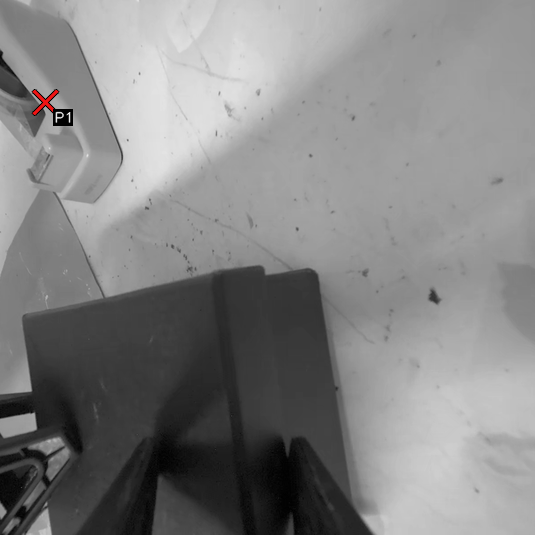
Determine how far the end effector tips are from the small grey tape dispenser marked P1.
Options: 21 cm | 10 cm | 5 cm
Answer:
21 cm
